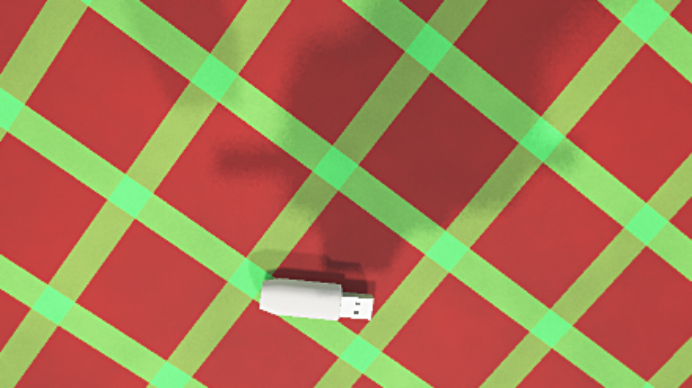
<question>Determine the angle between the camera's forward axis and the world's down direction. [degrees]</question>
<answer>Approximately 14°.</answer>
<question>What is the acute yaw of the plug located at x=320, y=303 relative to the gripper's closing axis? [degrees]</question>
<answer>Approximately 7°.</answer>
